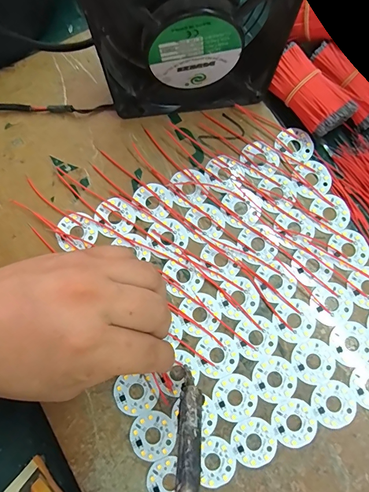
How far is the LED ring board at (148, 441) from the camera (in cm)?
22.3
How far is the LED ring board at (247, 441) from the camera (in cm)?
22.3
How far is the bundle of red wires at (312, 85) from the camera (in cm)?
25.7
